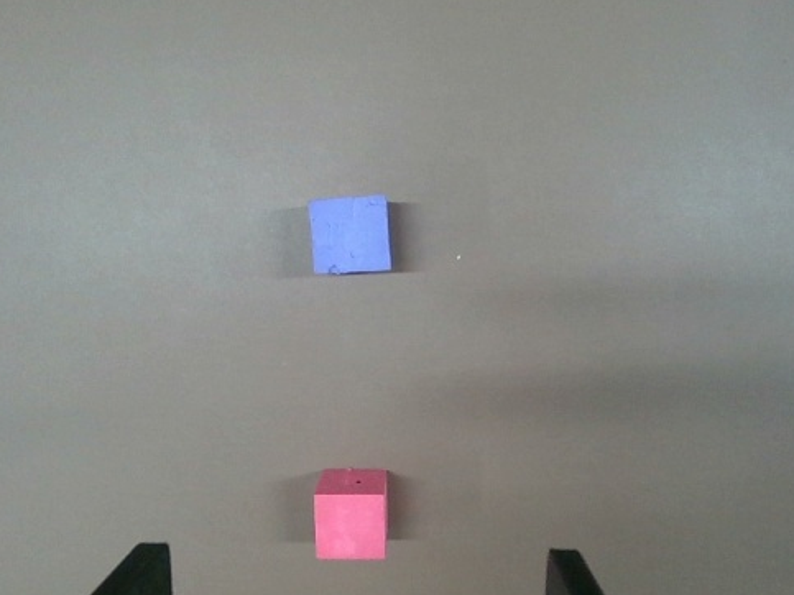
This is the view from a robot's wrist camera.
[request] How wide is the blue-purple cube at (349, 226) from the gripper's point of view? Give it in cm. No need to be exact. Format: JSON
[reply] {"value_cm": 6}
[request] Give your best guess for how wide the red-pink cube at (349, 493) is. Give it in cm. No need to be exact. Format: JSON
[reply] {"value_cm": 6}
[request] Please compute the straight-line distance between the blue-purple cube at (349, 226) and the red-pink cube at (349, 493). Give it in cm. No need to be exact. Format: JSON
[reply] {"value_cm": 22}
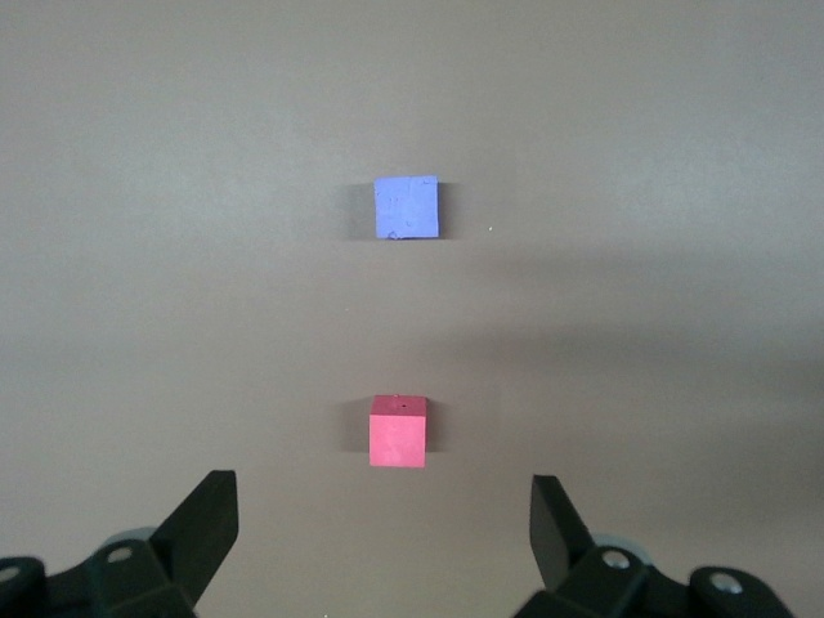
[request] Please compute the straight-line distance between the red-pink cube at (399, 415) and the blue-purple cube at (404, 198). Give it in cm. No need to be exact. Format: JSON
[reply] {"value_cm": 23}
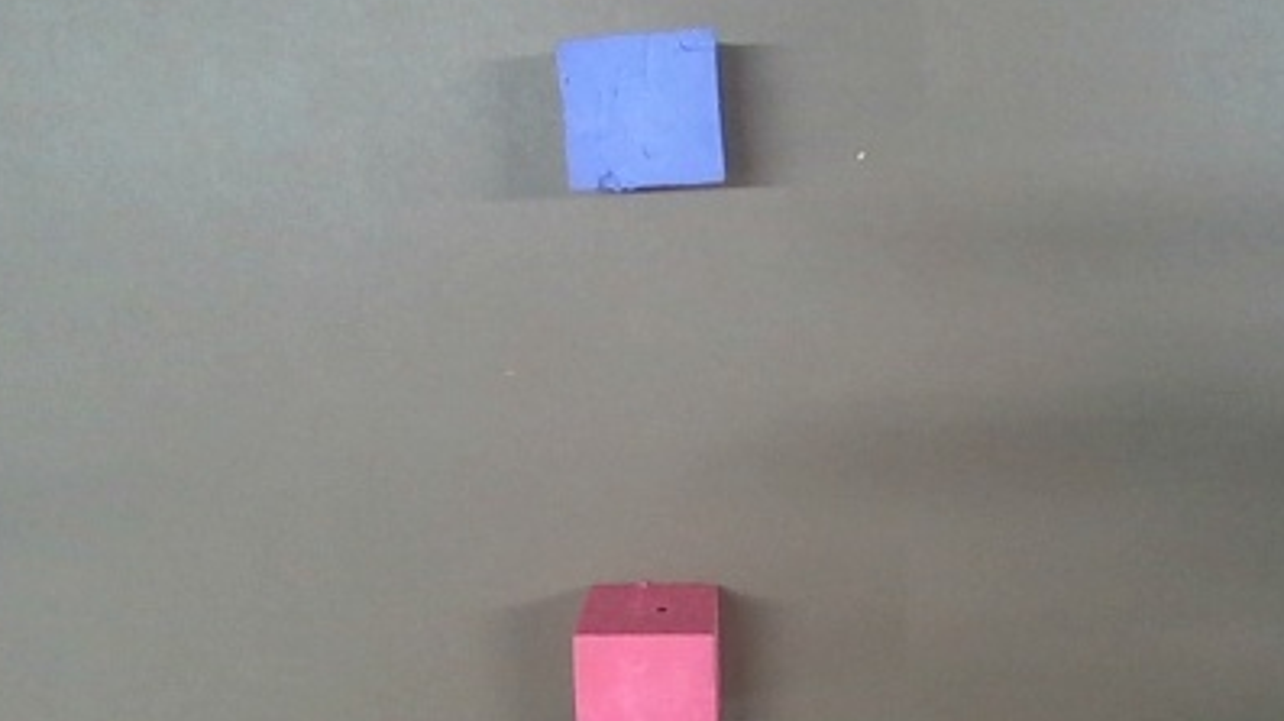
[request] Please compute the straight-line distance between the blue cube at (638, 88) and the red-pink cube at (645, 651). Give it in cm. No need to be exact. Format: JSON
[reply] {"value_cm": 23}
